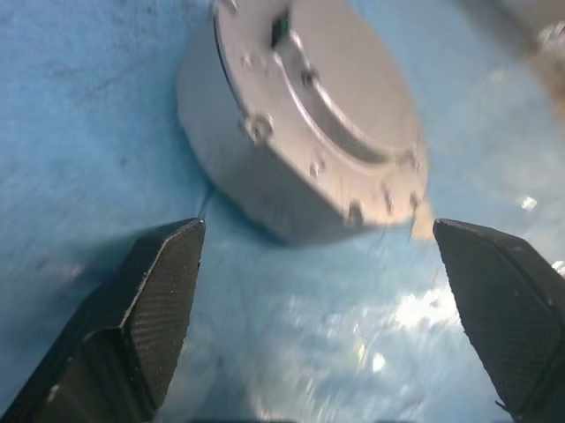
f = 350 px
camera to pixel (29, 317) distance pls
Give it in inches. Roughly 3 in.
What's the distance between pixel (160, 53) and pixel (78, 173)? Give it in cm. Around 5 cm.
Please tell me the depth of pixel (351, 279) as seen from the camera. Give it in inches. Approximately 5 in.
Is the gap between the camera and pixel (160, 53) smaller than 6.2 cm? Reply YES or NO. NO.
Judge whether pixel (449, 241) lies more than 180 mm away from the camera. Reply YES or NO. NO.
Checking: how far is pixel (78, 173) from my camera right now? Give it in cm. Estimated at 9 cm.
